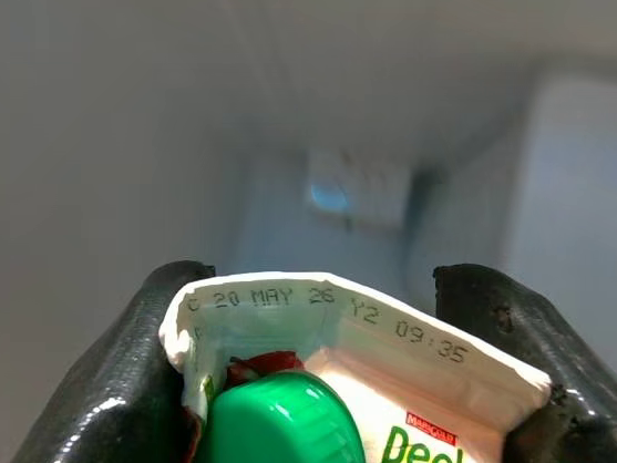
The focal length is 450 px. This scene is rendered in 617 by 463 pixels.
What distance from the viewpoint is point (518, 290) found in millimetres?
76

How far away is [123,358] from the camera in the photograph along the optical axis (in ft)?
0.20

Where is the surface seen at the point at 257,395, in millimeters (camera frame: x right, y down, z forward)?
(-7, 23, 63)

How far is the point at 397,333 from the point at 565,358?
2.3 cm

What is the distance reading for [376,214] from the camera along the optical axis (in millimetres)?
367

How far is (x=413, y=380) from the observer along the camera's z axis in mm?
67

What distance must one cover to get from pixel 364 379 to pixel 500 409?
19 mm

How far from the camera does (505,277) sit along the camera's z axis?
0.263ft

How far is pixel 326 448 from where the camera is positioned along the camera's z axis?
61 mm

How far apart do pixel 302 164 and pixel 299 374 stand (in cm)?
31.0

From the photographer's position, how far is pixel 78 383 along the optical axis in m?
0.06

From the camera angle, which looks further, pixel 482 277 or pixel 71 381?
pixel 482 277

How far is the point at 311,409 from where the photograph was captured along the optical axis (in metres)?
0.06

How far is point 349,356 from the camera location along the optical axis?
0.07m

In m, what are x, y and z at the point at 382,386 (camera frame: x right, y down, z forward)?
(0.011, 0.024, 0.069)

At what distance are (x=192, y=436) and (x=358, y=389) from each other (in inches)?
1.02

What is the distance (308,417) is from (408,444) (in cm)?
1.5

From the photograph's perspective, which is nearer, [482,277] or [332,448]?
[332,448]

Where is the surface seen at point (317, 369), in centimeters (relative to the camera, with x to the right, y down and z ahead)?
(0.1, 2.2, 7.1)

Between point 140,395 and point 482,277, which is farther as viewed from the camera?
point 482,277
